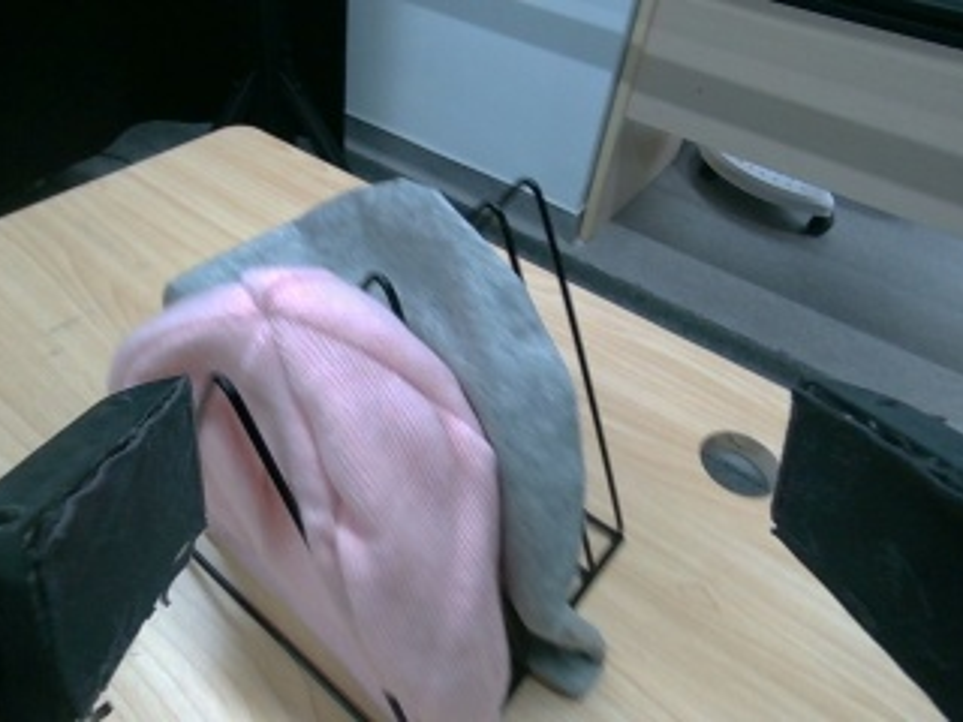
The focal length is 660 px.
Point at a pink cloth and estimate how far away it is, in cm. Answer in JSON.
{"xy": [350, 392], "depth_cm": 18.1}
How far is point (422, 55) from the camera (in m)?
1.56
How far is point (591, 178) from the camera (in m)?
1.48
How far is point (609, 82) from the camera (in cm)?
133.0
